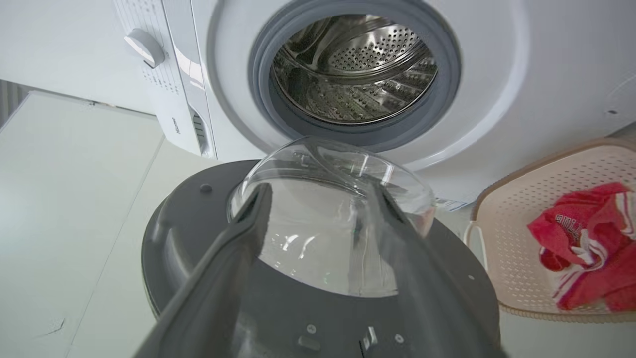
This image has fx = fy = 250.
Question: Quick one: depth of the spot at pixel <505, 142>?
Answer: 447 millimetres, roughly.

Question: Please tell me the depth of the spot at pixel <109, 174> as seen from the camera.
Answer: Estimated at 1235 millimetres.

Question: The spot at pixel <67, 207> farther than the spot at pixel <548, 248> by?
Answer: I'd say 674 millimetres.

